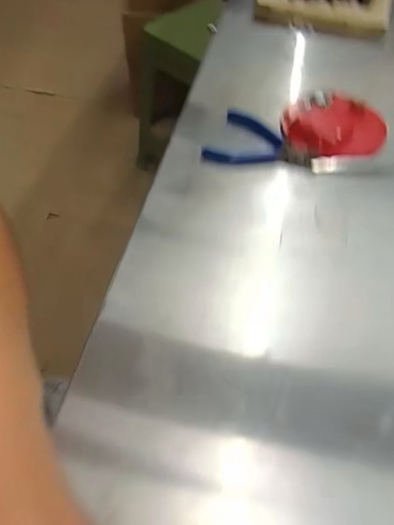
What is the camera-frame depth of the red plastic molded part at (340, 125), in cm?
51.6
